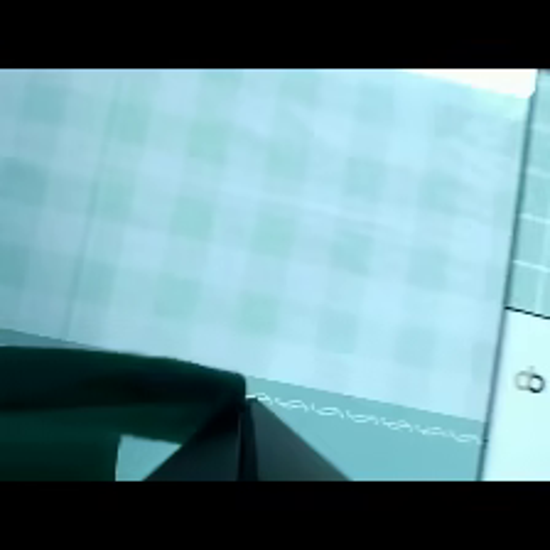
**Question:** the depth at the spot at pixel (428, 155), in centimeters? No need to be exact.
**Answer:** About 59 centimeters from the camera.

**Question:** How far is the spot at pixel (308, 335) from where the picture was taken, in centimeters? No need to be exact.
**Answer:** Close to 56 centimeters.

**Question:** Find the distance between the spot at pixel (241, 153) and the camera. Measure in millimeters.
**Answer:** It's about 566 millimeters away.

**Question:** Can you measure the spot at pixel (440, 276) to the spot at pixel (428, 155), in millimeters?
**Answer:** roughly 127 millimeters

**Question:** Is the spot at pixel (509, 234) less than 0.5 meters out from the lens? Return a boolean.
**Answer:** False

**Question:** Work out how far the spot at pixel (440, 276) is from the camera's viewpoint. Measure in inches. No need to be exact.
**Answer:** Approximately 23 inches.

